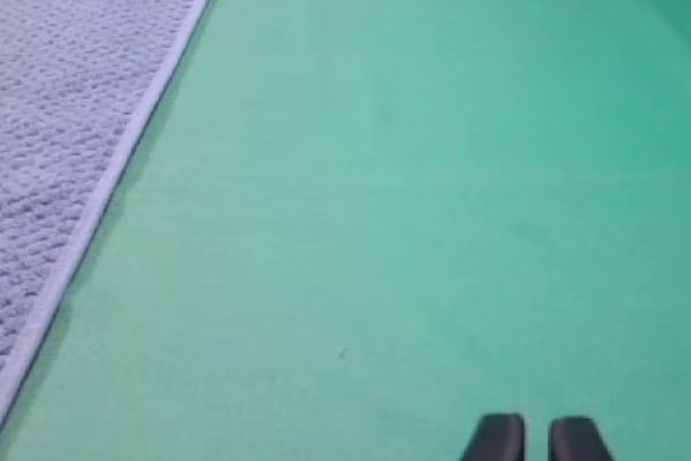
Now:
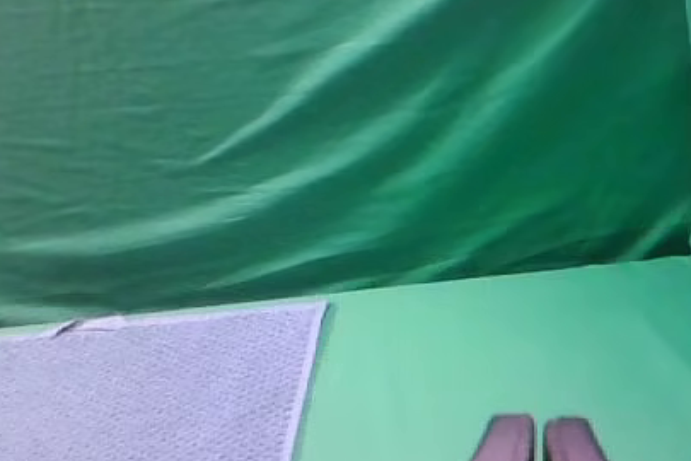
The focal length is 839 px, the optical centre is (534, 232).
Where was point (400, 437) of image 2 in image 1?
[320, 39]
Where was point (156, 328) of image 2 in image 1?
out of view
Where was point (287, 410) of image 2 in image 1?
[188, 0]
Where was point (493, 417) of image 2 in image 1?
[432, 31]
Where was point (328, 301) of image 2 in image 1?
out of view
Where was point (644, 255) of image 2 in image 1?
out of view
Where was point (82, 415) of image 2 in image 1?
out of view
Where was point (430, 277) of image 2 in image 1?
out of view
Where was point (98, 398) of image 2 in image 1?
out of view
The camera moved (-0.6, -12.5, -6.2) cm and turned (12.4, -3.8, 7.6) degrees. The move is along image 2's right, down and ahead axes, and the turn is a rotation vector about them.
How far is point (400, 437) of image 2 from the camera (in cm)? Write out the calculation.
Match in image 1: (320, 39)
Lens distortion: small
Corrected for the turn = (320, 39) rotated by (-12.4, 3.8, -7.6) degrees = (372, 250)
Disparity in y = 250 - 437 = -187 px
Pixels from centre = 250 - 232 = 18 px
Depth = (focal length * move down - pixels from centre * move ahead) / disparity = (839 * (-12.5) - 18 * (-6.2)) / (-187) = (-10487.5 - (-111.6)) / (-187) = -10375.9 / (-187) = 55.5 cm
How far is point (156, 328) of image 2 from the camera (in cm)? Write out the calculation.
Match in image 1: out of view, so can't triangulate
Depth by eye: about 71.7 cm
